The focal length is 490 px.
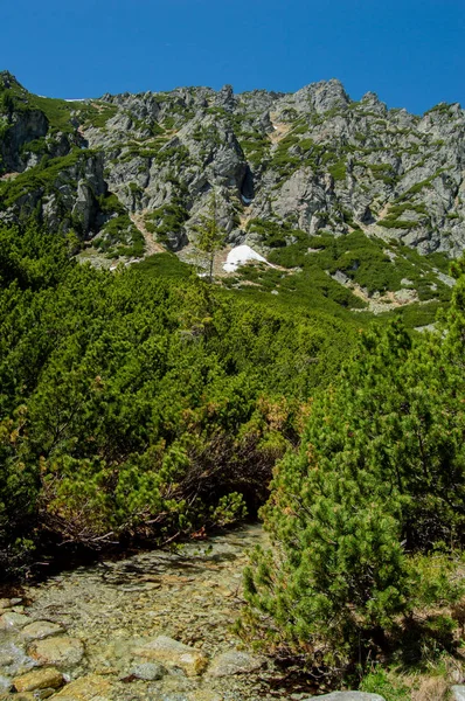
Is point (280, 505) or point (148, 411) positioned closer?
point (280, 505)

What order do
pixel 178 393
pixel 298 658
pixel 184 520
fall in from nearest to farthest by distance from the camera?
pixel 298 658 → pixel 184 520 → pixel 178 393

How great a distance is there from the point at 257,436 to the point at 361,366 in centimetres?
500

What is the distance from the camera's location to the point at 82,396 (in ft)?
30.8

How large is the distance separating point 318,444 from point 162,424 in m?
4.12

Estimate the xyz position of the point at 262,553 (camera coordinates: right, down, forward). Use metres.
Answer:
(0.36, 2.42, 5.86)

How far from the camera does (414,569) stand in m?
4.75

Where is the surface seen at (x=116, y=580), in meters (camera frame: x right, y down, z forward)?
(-1.93, 3.80, 8.15)

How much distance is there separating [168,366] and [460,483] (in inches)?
353

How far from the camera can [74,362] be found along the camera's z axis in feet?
34.7

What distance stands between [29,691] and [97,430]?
5.04 metres

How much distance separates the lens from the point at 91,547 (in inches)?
355

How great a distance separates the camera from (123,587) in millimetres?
7895

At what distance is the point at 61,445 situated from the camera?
9.12m

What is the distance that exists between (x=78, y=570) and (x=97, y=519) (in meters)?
0.87

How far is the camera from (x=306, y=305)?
6444 centimetres

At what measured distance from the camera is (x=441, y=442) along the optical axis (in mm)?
6336

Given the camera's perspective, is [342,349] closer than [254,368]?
No

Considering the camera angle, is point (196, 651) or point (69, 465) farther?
point (69, 465)

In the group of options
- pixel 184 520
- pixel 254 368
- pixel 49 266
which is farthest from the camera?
pixel 49 266

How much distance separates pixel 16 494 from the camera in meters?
7.42

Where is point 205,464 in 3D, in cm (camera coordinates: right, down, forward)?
(-65, 270, 1166)

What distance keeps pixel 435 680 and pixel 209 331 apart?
20.3 meters
